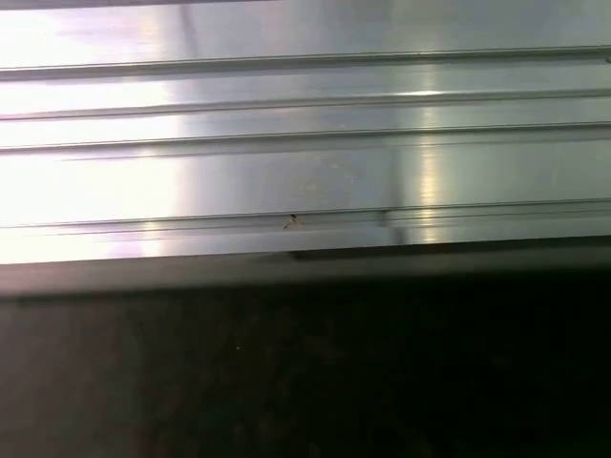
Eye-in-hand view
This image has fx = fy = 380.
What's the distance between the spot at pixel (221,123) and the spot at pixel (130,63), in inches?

2.1 inches

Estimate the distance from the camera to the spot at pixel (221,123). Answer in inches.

7.1 inches

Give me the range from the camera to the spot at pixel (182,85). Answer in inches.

7.1 inches

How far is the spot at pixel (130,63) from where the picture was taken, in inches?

7.1 inches

